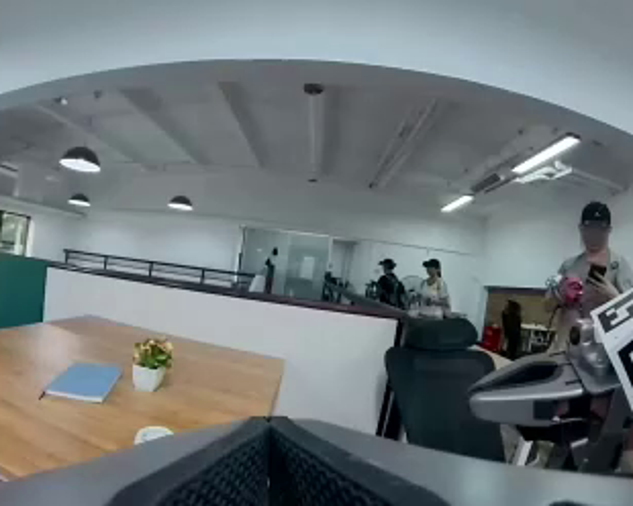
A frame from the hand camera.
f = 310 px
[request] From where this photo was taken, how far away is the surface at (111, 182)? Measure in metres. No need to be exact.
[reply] 5.65 metres, roughly.
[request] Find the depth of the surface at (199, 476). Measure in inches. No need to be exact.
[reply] 3 inches or so.
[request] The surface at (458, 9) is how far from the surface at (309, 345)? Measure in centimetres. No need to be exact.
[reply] Approximately 192 centimetres.
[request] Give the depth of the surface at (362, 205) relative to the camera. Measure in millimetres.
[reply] Depth: 6094 millimetres.
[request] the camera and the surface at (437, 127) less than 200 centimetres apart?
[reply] No
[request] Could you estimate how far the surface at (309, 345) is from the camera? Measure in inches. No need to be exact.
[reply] Somewhere near 50 inches.
